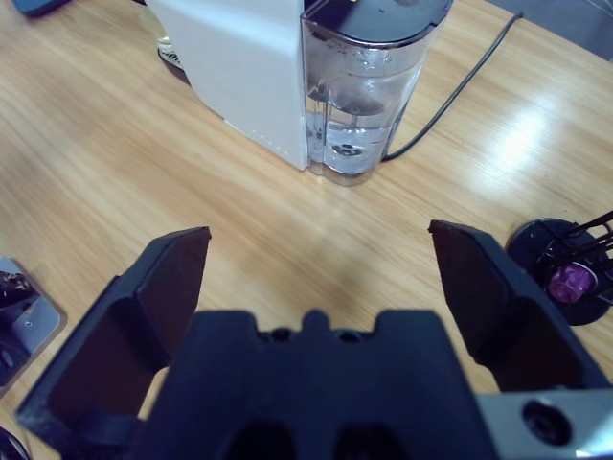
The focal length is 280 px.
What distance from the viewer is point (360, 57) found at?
6.93 inches

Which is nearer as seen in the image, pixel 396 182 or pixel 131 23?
pixel 396 182

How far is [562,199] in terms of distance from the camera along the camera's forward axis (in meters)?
0.321

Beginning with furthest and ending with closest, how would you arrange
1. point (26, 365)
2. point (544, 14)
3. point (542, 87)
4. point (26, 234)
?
1. point (544, 14)
2. point (542, 87)
3. point (26, 234)
4. point (26, 365)

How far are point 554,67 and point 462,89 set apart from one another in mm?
150

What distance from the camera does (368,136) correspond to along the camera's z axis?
0.253 meters

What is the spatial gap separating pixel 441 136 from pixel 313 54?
0.222 m

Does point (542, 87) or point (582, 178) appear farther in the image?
point (542, 87)

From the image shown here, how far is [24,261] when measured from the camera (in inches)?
11.64

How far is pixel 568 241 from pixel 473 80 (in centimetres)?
23.8

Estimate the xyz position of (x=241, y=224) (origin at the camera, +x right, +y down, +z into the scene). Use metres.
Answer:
(-0.079, -0.021, 0.311)

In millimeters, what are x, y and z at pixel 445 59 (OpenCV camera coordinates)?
(182, -254, 391)

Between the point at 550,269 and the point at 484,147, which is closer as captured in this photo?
the point at 550,269

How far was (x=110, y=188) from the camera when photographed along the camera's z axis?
0.325 m

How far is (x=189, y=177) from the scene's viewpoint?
330 millimetres

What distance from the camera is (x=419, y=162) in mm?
337

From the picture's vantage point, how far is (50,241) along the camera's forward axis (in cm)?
30.3

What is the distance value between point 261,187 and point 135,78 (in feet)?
0.814

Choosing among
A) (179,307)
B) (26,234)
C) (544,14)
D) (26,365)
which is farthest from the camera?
(544,14)

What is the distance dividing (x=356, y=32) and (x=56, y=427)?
0.213m

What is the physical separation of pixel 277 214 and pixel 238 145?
105mm

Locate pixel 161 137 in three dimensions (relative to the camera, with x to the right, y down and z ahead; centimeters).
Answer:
(-18.8, -13.0, 34.9)

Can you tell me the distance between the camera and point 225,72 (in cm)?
26.8
